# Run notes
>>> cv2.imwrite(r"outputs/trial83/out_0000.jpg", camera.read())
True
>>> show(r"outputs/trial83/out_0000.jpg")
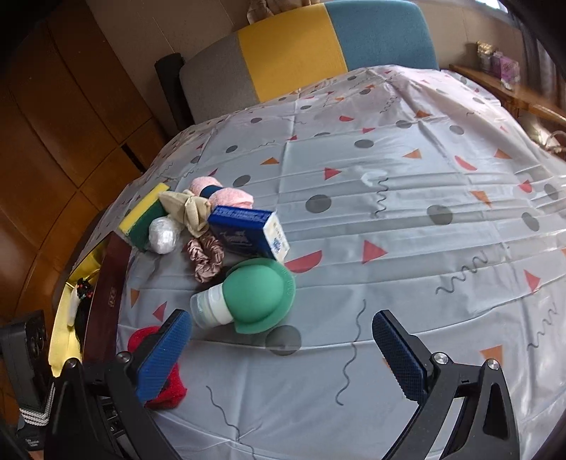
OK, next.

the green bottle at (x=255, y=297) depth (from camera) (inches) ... 6.6
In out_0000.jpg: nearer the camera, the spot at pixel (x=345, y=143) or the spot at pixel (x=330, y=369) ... spot at pixel (x=330, y=369)
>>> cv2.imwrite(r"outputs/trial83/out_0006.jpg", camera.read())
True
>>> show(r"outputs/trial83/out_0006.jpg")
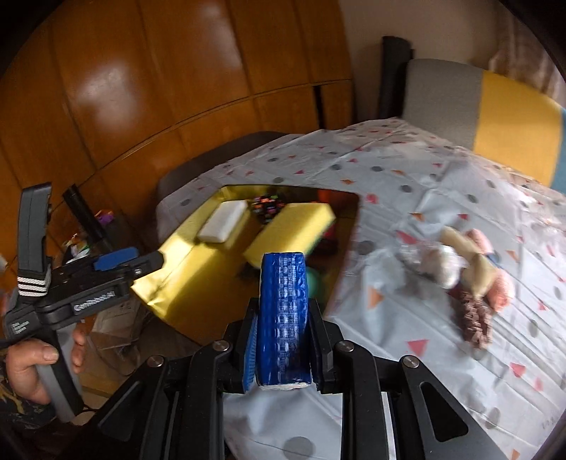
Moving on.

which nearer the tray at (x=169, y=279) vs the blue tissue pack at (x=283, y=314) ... blue tissue pack
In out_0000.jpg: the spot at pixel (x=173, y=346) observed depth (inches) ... 3.3
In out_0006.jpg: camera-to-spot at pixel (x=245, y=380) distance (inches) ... 2.6
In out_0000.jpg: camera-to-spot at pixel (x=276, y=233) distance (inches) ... 7.7
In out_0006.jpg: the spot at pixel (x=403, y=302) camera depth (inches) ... 8.9
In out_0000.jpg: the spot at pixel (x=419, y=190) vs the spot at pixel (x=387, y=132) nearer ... spot at pixel (x=419, y=190)
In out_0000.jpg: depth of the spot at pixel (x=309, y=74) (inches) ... 24.6
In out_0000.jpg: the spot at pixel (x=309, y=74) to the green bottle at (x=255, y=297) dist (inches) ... 32.9
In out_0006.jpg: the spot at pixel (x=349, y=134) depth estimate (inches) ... 26.7
